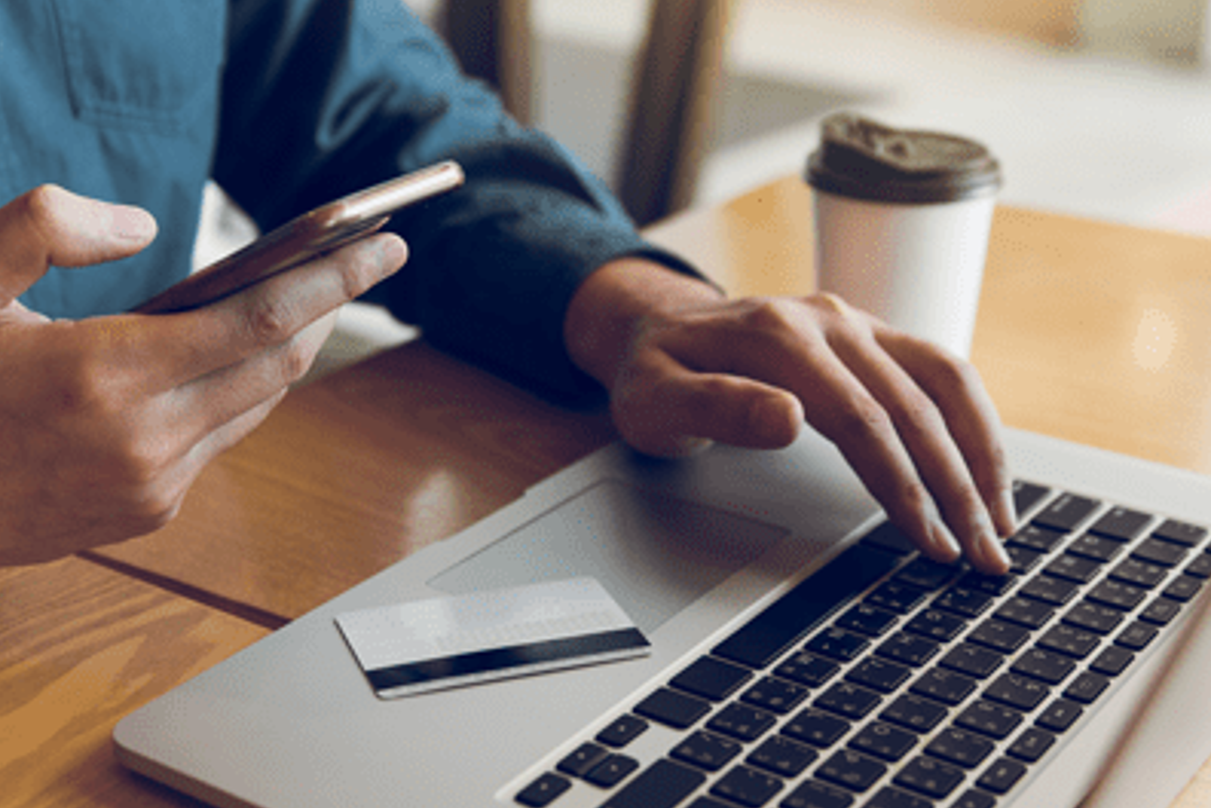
[request] Estimate the physical length of the white credit card located at column 490, row 635 from the picture.
A. 6.3 cm
B. 13.1 cm
C. 18.8 cm
D. 9.1 cm
[reply] D
[request] Estimate the physical length of the cup lid located at column 900, row 163 from the picture.
A. 7.8 cm
B. 35.1 cm
C. 16.6 cm
D. 3.7 cm
[reply] A
[request] The paper coffee cup located at column 903, row 224: how wide?
A. 3.0 cm
B. 1.8 cm
C. 8.4 cm
D. 5.0 cm
[reply] C
[request] how far away is the cup lid located at column 900, row 163 from the camera in this shot
A. 87.6 cm
B. 44.5 cm
C. 172.5 cm
D. 22.6 cm
[reply] A
